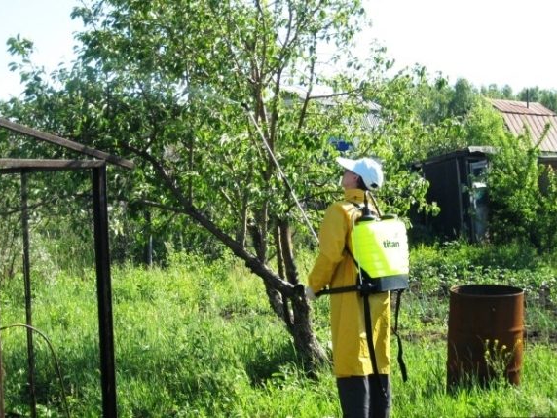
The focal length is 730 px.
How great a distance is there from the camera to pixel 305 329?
6.18 metres

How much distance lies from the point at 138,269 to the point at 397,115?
22.4 feet

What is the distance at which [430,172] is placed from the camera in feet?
54.8

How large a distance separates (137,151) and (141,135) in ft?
0.44

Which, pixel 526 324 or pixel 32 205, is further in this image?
pixel 526 324

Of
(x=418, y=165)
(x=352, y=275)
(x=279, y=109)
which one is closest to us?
(x=352, y=275)

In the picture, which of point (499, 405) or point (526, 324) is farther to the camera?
point (526, 324)

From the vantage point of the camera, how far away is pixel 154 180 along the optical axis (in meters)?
6.18

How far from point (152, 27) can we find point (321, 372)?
10.3 ft

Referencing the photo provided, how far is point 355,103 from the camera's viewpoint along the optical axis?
6681mm

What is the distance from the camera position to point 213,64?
599 centimetres

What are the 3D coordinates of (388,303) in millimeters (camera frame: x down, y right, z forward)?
(576, 668, 4439)

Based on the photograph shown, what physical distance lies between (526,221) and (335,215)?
10.3 m

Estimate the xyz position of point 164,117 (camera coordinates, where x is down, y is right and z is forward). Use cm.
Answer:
(-75, -94, 597)

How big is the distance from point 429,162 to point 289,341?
34.7 feet

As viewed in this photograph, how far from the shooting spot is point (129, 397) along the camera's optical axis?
6.06m

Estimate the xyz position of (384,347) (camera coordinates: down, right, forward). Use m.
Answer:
(0.84, 0.64, 4.43)

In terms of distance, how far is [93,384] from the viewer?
6.42 metres

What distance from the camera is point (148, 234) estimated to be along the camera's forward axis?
640cm

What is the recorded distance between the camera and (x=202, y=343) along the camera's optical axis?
6.77 m

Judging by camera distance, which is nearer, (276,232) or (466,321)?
(466,321)

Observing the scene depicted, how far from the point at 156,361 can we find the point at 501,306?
3.21 m

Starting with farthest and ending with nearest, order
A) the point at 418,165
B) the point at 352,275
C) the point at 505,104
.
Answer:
the point at 505,104 → the point at 418,165 → the point at 352,275
